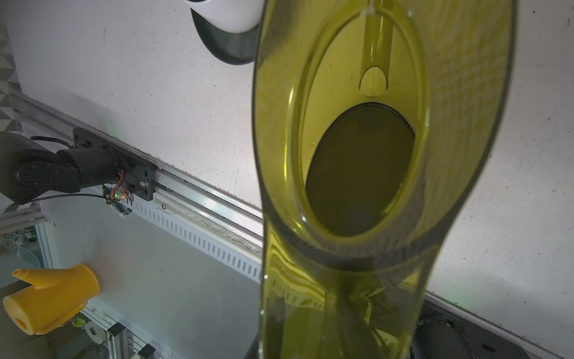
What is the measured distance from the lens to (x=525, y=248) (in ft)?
0.713

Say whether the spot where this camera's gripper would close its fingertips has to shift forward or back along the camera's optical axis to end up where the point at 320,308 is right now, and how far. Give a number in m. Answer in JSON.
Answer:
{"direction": "back", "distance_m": 0.035}

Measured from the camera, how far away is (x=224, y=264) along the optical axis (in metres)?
0.362

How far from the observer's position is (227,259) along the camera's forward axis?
0.357 metres

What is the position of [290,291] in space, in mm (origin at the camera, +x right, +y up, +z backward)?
(-2, -32, -65)

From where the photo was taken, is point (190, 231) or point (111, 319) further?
point (111, 319)

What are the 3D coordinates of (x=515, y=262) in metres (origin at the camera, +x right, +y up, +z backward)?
(0.244, -0.079, -0.223)

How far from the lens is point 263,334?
0.221 feet

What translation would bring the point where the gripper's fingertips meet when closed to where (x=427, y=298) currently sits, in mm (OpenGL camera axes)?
(168, -85, -165)

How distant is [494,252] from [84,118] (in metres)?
0.666

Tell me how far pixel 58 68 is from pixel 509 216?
0.715 metres

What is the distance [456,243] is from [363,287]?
0.175m

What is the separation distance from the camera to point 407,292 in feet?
0.848

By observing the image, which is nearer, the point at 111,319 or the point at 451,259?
the point at 451,259

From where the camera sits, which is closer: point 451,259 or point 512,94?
point 512,94

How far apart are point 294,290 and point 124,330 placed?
0.707m

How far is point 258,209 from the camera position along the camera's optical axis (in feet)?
1.024

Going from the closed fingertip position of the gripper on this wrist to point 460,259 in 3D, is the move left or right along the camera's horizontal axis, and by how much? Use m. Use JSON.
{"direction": "right", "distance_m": 0.194}

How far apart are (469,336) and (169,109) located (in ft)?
1.658

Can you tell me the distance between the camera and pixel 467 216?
226mm

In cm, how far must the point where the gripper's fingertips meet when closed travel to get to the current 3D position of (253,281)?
28.7

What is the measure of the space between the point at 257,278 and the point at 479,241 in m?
0.313

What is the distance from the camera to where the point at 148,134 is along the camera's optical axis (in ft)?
1.114

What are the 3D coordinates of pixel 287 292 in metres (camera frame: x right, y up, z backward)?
(-0.003, -0.032, -0.065)

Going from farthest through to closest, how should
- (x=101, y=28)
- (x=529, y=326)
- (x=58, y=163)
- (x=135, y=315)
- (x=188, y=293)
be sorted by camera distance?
(x=135, y=315)
(x=188, y=293)
(x=101, y=28)
(x=58, y=163)
(x=529, y=326)

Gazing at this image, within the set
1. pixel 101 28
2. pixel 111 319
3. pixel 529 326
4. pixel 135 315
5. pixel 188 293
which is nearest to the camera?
pixel 529 326

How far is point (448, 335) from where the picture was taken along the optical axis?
24.8cm
